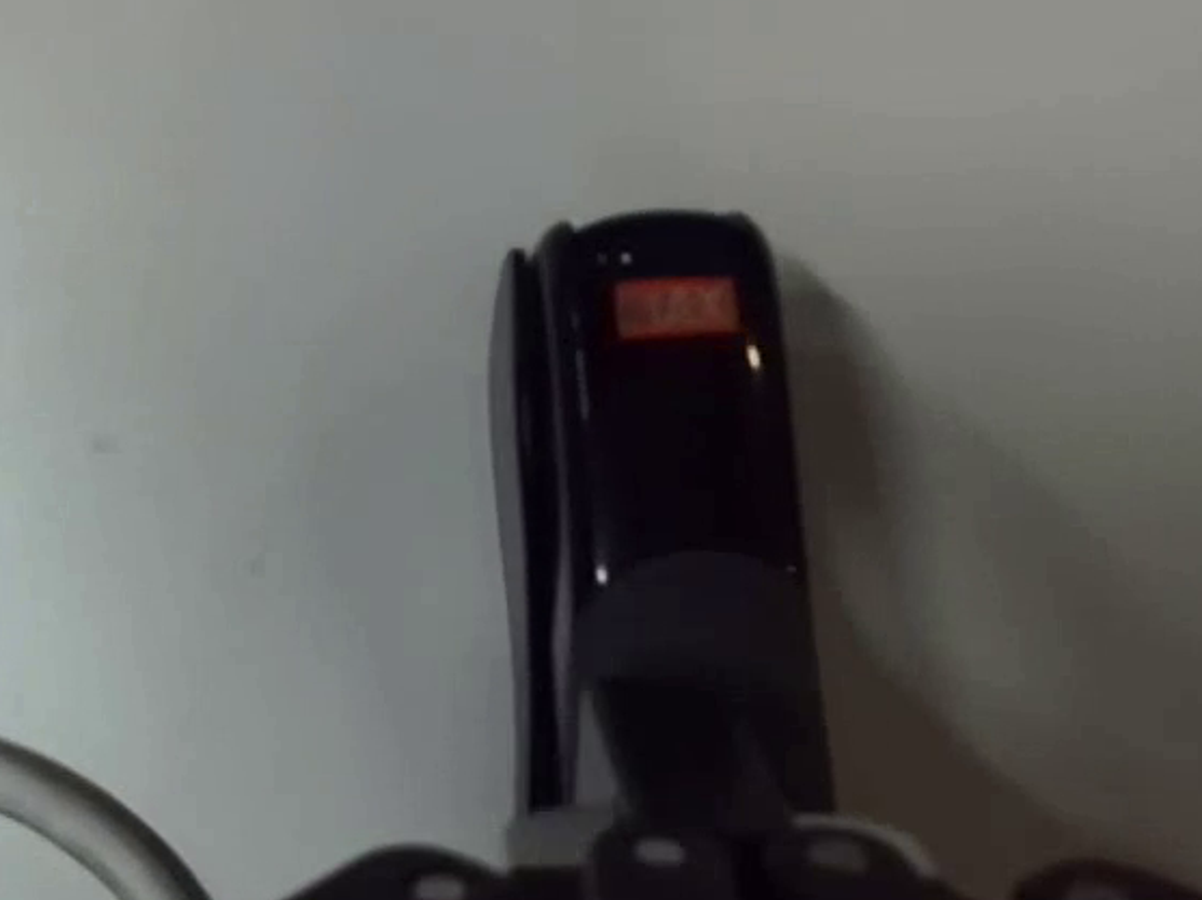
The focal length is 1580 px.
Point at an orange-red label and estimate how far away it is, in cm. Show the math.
Location: (672, 309)
Edges: (616, 312), (739, 304)
Apparent span = sqrt((739 - 616)**2 + (312 - 304)**2) = 123 px
True span ~ 1.5 cm
Depth = focal length * true span / apparent span = 1580 * 1.5 / 123 = 19.3 cm
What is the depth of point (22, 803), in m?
0.239
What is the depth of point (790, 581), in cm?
19.2
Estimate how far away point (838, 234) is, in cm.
24.0
